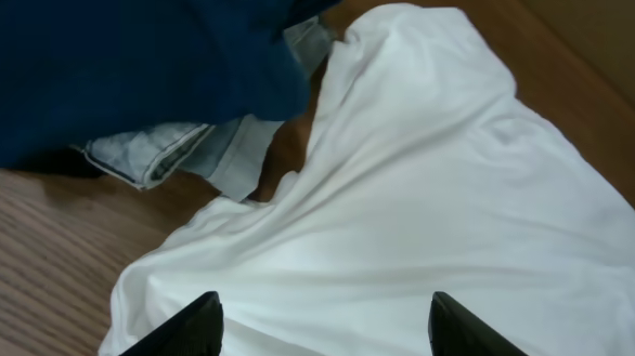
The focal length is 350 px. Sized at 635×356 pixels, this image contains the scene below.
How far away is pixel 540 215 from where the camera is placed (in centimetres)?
39.8

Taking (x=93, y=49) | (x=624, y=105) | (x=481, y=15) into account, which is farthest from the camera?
(x=624, y=105)

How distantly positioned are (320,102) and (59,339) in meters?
0.257

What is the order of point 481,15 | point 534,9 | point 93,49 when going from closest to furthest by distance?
point 93,49
point 481,15
point 534,9

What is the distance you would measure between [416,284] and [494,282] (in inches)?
3.85

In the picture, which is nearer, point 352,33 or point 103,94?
point 103,94

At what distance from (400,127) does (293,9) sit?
16.5 centimetres

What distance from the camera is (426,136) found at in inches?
14.22

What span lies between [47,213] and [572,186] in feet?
1.761

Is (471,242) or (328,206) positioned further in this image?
(471,242)

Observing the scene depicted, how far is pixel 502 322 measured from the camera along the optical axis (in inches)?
13.73

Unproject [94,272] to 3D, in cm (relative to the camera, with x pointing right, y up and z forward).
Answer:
(-14.9, -6.3, 23.8)

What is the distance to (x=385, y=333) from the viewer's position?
0.987ft

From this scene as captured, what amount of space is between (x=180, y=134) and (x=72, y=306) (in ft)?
0.452

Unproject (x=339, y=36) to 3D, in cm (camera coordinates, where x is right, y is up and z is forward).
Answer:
(2.2, 14.0, 34.8)

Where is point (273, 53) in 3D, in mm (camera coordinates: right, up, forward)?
(-25, 72, 206)

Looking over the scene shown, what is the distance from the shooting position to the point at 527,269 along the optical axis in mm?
374

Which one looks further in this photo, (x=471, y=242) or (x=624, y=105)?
(x=624, y=105)

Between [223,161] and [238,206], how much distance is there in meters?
0.039

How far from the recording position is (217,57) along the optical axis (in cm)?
19.4

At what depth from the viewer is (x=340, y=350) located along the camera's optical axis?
28.3 cm

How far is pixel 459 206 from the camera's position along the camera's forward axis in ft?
1.177

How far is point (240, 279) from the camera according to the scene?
0.267m
